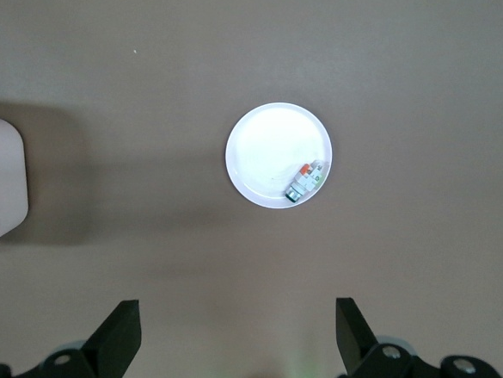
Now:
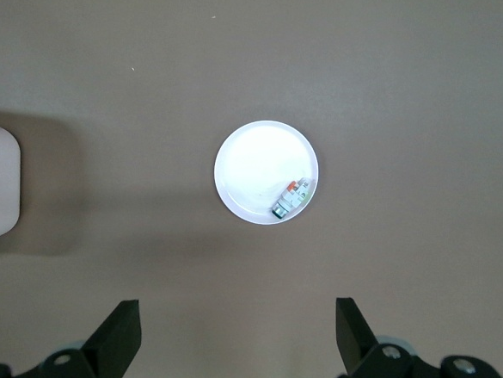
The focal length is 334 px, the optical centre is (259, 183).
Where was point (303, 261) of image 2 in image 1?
[317, 243]
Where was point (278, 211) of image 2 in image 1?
[291, 195]
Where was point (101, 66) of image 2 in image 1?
[101, 49]
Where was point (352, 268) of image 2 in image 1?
[365, 248]
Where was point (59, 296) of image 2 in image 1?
[75, 286]
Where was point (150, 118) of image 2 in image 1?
[156, 103]
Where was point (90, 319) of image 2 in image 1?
[107, 306]
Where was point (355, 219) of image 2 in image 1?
[369, 199]
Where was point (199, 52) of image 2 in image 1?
[204, 30]
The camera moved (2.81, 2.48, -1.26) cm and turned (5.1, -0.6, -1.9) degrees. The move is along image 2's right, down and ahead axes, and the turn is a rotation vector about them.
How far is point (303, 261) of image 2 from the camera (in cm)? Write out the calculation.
In image 1: (317, 243)
Lens distortion: small
Corrected for the turn = (317, 243) rotated by (-5.1, 0.6, 1.9) degrees = (319, 276)
Parallax in x = 319 - 303 = 16 px
Pixels from centre = 319 - 259 = 60 px
Depth = (focal length · move right - pixels from centre · move ahead) / parallax = (334 · 2.81 - 60 · (-1.26)) / 16 = (938.54 - (-75.6)) / 16 = 1014.14 / 16 = 63.4 cm
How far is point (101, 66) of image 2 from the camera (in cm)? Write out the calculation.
In image 1: (101, 49)
Lens distortion: small
Corrected for the turn = (101, 49) rotated by (-5.1, 0.6, 1.9) degrees = (114, 78)
Parallax in x = 114 - 101 = 13 px
Pixels from centre = 114 - 259 = -145 px
Depth = (focal length · move right - pixels from centre · move ahead) / parallax = (334 · 2.81 - (-145) · (-1.26)) / 13 = (938.54 - 182.7) / 13 = 755.84 / 13 = 58.1 cm
